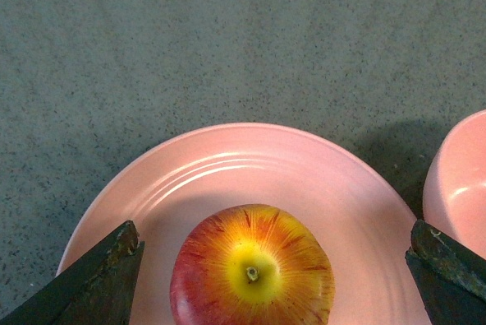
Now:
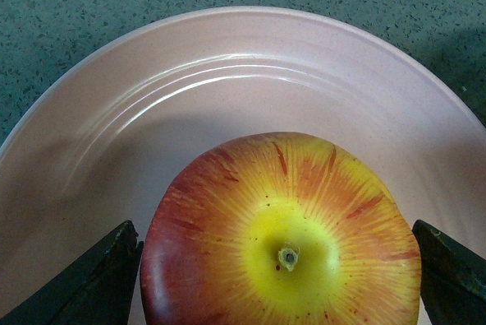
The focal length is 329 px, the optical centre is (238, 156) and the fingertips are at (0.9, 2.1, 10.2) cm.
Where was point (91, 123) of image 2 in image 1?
[134, 203]
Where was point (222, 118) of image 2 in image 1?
[220, 195]
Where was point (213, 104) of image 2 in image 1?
[214, 186]
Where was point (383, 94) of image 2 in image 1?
[331, 174]
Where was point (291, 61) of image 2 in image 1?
[266, 155]
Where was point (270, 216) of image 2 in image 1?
[242, 250]
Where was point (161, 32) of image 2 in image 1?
[179, 144]
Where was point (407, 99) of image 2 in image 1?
[347, 177]
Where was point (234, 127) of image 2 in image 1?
[226, 202]
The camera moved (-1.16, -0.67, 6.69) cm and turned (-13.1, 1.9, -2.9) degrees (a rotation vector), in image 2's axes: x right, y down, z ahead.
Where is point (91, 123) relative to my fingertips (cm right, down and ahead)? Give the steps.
Match in image 1: (134, 203)
Lens distortion: small
With the camera's turn undone = (134, 203) rotated by (13.1, -1.9, 2.9) degrees = (122, 122)
Parallax in x = 122 − 91 = 31 px
Pixels from centre = 122 − 238 = -116 px
Depth = (focal length × move right − pixels from centre × move ahead) ÷ parallax = (329 × (-1.16) − (-116) × 6.69) ÷ 31 = (-381.64 − (-776.04)) ÷ 31 = 394.4 ÷ 31 = 12.7 cm
Right of the camera = (x − centre x) × depth ÷ focal length = (91 − 238) × 12.7 ÷ 329 = -5.7 cm
Down from the camera = (y − centre y) × depth ÷ focal length = (123 − 156) × 12.7 ÷ 329 = -1.3 cm
Offset = (right, down, depth) − fingertips = (-5.7, -1.3, 12.7) − (0.9, 2.1, 10.2) = (-6.6, -3.4, 2.5) cm
Between the fingers? no
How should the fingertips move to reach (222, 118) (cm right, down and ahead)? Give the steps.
Match in image 1: (220, 195)
Lens distortion: small
With the camera's turn undone = (220, 195) rotated by (13.1, -1.9, 2.9) degrees = (209, 118)
Parallax in x = 209 − 222 = -13 px
Pixels from centre = 209 − 238 = -29 px
Depth = (focal length × move right − pixels from centre × move ahead) ÷ parallax = (329 × (-1.16) − (-29) × 6.69) ÷ (-13) = (-381.64 − (-194.01)) ÷ (-13) = -187.63 ÷ (-13) = 14.4 cm
Right of the camera = (x − centre x) × depth ÷ focal length = (222 − 238) × 14.4 ÷ 329 = -0.7 cm
Down from the camera = (y − centre y) × depth ÷ focal length = (118 − 156) × 14.4 ÷ 329 = -1.7 cm
Offset = (right, down, depth) − fingertips = (-0.7, -1.7, 14.4) − (0.9, 2.1, 10.2) = (-1.6, -3.8, 4.2) cm
Between the fingers? no
